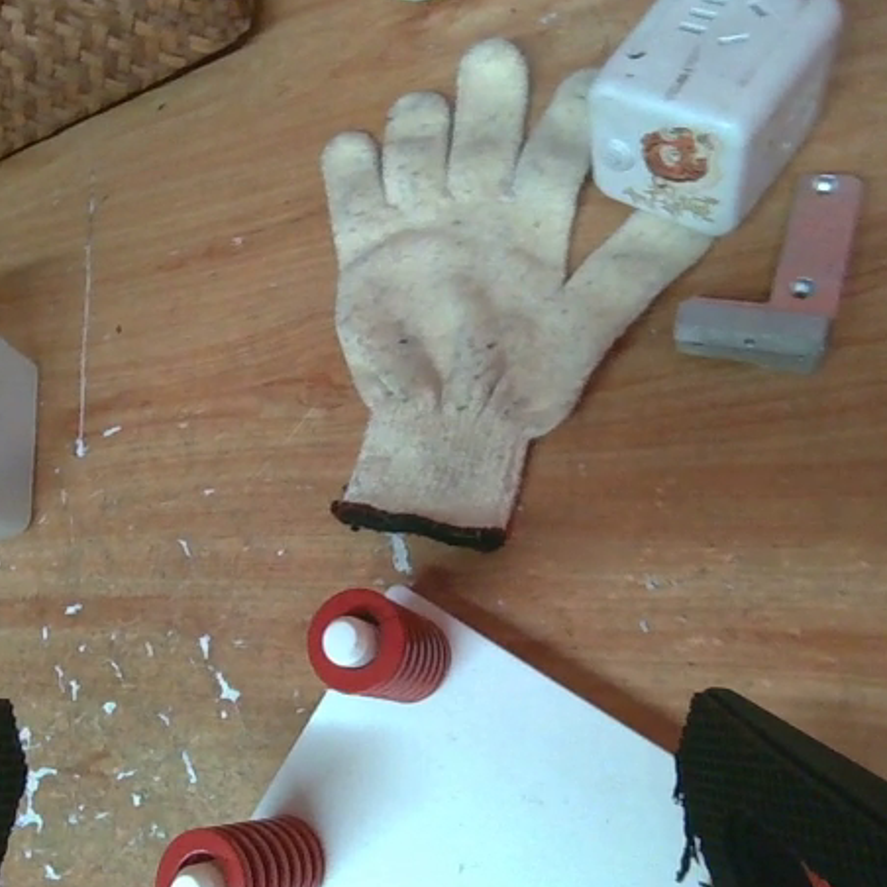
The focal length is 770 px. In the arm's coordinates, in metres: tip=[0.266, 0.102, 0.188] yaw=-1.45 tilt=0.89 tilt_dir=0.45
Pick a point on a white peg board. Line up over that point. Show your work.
White peg board: at (481, 811)
Spot straight below the gripper: (551, 743)
Error right in the image ~ -0.023 m
Error up in the image ~ -0.019 m
Image right, in the arm's axes = (cos(yaw), sin(yaw)) = (cos(-1.45), sin(-1.45)) = (0.121, -0.993)
Image up, in the arm's axes = (-sin(yaw), cos(yaw)) = (0.993, 0.121)
Move = error right * image right + error up * image up = -0.023 * (0.121, -0.993) + (-0.019) * (0.993, 0.121) = (-0.022, 0.021) m
New position = tip + move = (0.266, 0.102) + (-0.022, 0.021) = (0.244, 0.123) m
Distance to move = sqrt((-0.022)**2 + 0.021**2) = 0.030 m
Lined up before moving (within 0.02 m)? 0.030 >= 0.02, so no
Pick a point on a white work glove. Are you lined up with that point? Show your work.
White work glove: at (473, 342)
Spot straight below the gripper: (551, 743)
Error right in the image ~ -0.017 m
Error up in the image ~ 0.145 m
Image right, in the arm's axes = (cos(yaw), sin(yaw)) = (cos(-1.45), sin(-1.45)) = (0.121, -0.993)
Image up, in the arm's axes = (-sin(yaw), cos(yaw)) = (0.993, 0.121)
Move = error right * image right + error up * image up = -0.017 * (0.121, -0.993) + 0.145 * (0.993, 0.121) = (0.142, 0.034) m
New position = tip + move = (0.266, 0.102) + (0.142, 0.034) = (0.408, 0.136) m
Distance to move = sqrt(0.142**2 + 0.034**2) = 0.146 m
Lined up (within 0.02 m)? 0.146 >= 0.02, so no
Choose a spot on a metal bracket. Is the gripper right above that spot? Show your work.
Metal bracket: at (778, 332)
Spot straight below the gripper: (551, 743)
Error right in the image ~ 0.083 m
Error up in the image ~ 0.123 m
Image right, in the arm's axes = (cos(yaw), sin(yaw)) = (cos(-1.45), sin(-1.45)) = (0.121, -0.993)
Image up, in the arm's axes = (-sin(yaw), cos(yaw)) = (0.993, 0.121)
Move = error right * image right + error up * image up = 0.083 * (0.121, -0.993) + 0.123 * (0.993, 0.121) = (0.132, -0.068) m
New position = tip + move = (0.266, 0.102) + (0.132, -0.068) = (0.398, 0.034) m
Distance to move = sqrt(0.132**2 + (-0.068)**2) = 0.148 m
Lined up (within 0.02 m)? 0.148 >= 0.02, so no
